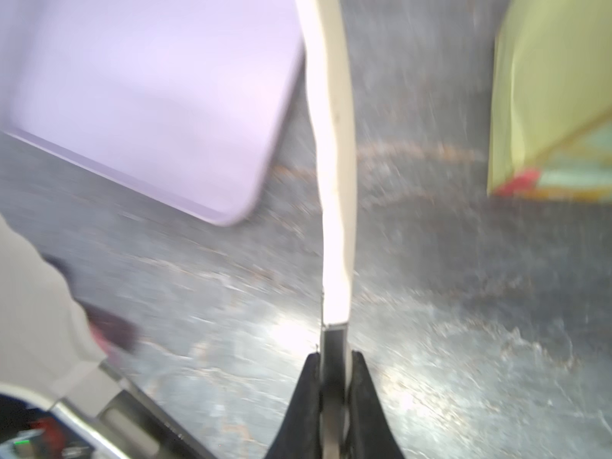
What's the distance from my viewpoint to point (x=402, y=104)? 19.3 cm
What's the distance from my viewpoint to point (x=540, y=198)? 15.4 cm
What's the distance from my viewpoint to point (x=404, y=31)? 19.5 cm
